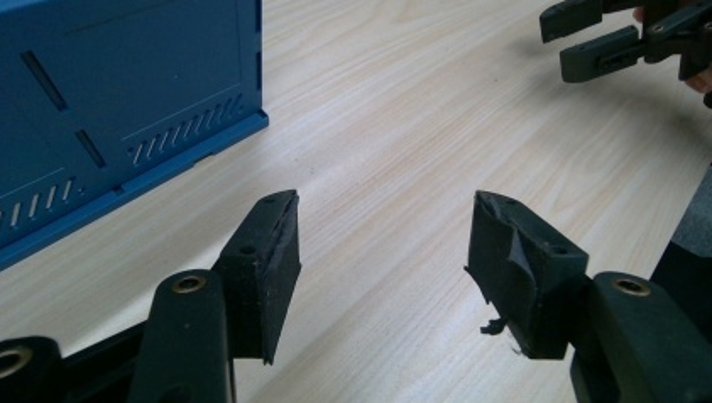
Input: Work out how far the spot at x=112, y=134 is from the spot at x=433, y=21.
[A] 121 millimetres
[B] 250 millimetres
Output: B
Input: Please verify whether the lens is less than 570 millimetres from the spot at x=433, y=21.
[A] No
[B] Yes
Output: B
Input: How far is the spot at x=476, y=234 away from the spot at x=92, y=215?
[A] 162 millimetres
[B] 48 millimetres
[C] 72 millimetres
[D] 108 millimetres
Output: A
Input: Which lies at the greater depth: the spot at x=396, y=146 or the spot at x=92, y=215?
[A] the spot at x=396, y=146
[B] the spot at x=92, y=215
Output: A
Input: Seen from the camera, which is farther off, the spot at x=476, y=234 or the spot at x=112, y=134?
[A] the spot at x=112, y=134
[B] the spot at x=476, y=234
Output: A
